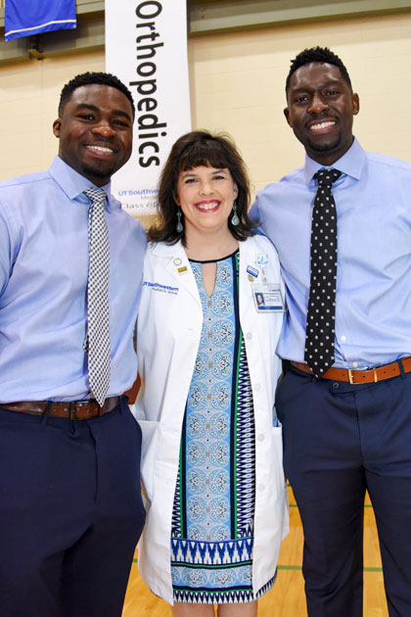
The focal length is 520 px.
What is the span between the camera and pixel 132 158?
14.7 ft

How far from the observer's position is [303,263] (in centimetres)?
187

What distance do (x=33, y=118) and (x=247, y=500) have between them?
4.76 m

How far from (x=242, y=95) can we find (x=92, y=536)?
427cm

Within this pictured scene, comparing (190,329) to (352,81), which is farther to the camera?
(352,81)

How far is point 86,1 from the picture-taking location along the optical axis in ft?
16.0

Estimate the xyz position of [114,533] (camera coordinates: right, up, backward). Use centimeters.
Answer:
(-27, -68, -157)

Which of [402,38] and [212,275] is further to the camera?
[402,38]

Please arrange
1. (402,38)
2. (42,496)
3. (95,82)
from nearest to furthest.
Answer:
(42,496) → (95,82) → (402,38)

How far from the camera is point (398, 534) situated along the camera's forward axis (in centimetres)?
167

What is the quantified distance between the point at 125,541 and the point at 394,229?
1336 millimetres

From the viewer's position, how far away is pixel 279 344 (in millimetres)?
1904

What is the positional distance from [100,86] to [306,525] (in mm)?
1663

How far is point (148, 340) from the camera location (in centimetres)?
184

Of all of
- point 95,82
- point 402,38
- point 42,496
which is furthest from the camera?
point 402,38

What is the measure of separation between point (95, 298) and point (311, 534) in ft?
3.57

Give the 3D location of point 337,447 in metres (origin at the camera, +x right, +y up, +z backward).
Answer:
(0.43, -0.45, -1.70)

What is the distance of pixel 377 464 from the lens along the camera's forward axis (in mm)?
1688

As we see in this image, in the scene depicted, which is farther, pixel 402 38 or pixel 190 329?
pixel 402 38

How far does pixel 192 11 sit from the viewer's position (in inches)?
188

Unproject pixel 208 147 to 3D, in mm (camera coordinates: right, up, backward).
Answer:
(13, 608, -1957)

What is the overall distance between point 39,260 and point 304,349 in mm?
908

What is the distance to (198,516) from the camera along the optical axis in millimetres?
1754
